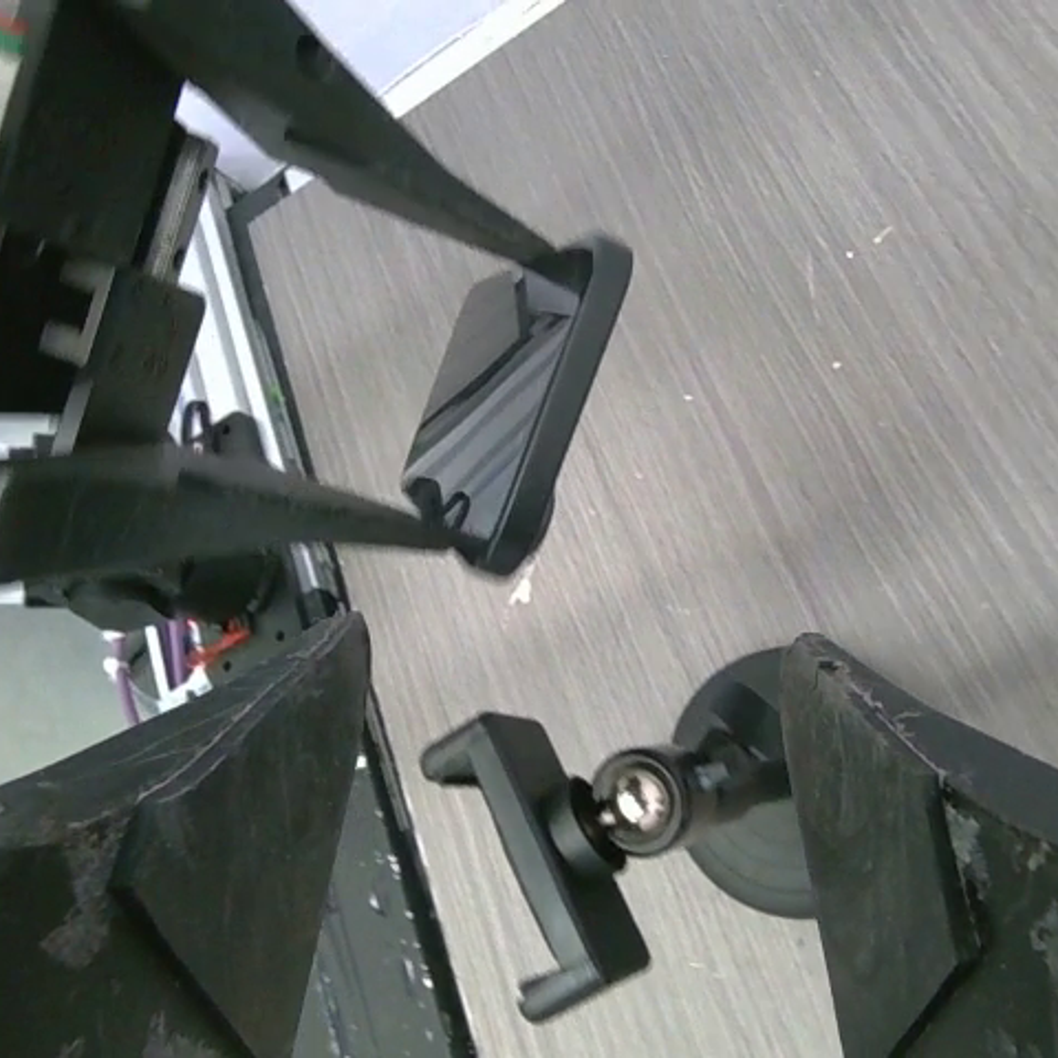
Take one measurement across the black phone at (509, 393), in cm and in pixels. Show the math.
Actual span ≈ 6.6 cm
Edges: (458, 548), (558, 249)
Span in the image = sqrt((558 - 458)^2 + (548 - 249)^2) = 315 px
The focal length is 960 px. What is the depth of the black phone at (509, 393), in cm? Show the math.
Distance from the camera = focal length * actual span / span in the image = 960 * 6.6 / 315 = 20.1 cm
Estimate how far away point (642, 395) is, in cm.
48.5
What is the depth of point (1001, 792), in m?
0.081
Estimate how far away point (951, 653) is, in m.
0.400
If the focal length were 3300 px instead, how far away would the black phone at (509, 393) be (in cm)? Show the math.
Distance from the camera = focal length * actual span / span in the image = 3300 * 6.6 / 315 = 69.1 cm
